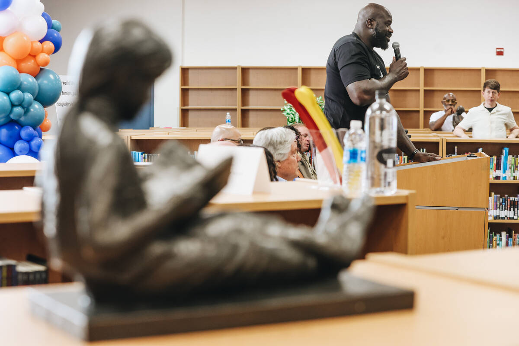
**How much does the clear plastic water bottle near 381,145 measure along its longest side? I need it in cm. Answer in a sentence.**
The object referred to as the clear plastic water bottle near 381,145 is roughly 35 centimetres long.

